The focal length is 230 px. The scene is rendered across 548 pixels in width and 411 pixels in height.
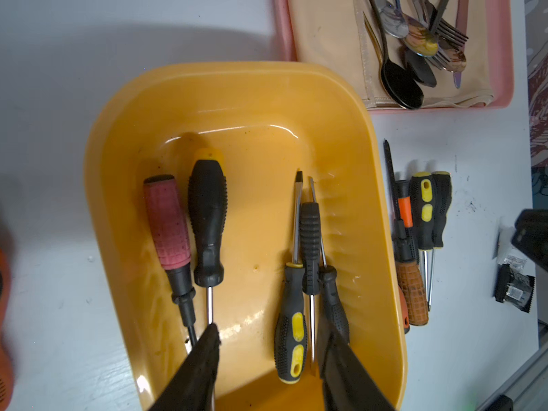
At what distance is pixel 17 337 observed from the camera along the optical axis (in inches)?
5.06

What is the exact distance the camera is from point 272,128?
188 mm

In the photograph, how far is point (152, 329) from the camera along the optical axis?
0.396ft

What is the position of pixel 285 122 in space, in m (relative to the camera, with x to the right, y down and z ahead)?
(0.009, -0.064, 0.189)

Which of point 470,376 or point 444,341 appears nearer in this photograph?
point 444,341

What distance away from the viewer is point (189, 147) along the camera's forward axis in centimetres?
16.2

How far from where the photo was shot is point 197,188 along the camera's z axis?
143mm

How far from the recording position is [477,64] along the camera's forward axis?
0.307 meters

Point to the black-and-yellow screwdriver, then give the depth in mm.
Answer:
(292, 338), 178 mm

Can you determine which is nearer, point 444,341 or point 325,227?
point 325,227

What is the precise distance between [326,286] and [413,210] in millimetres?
136

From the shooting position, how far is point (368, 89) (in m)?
0.223

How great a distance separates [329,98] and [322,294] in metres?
0.150

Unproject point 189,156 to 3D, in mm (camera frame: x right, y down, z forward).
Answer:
(-61, -33, 162)

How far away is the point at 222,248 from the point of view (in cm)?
17.6

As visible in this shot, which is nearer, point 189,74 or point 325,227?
point 189,74

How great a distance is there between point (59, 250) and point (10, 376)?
0.207ft

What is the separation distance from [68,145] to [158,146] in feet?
0.163
